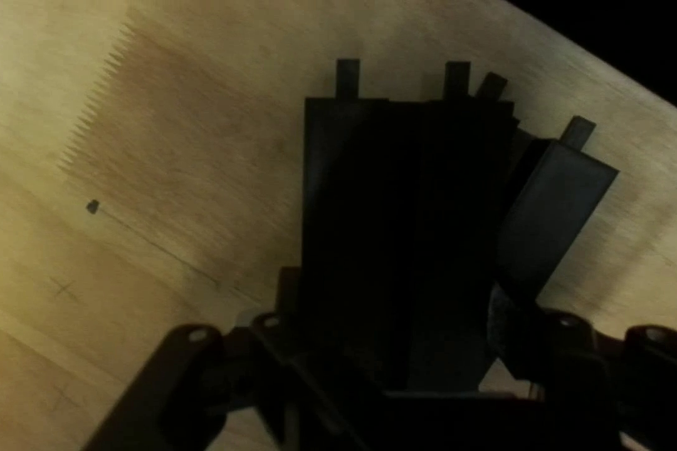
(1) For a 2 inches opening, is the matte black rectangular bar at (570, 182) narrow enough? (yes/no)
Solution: Yes
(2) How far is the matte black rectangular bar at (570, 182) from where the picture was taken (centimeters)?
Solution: 15.6
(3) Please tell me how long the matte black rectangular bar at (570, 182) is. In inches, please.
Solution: 2.1
